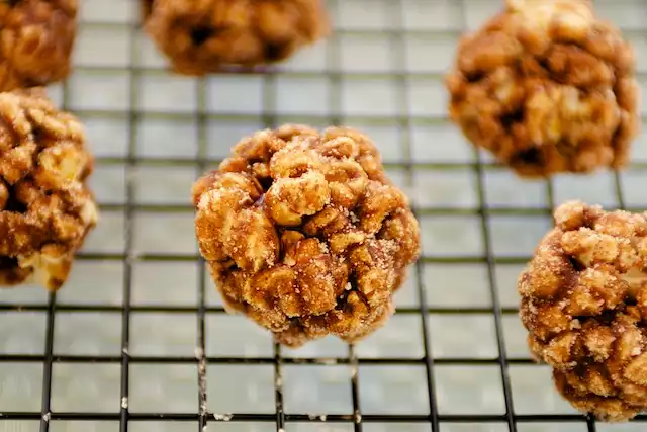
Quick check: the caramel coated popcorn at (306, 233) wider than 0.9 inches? Yes
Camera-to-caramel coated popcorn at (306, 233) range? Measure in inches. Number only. 11.5
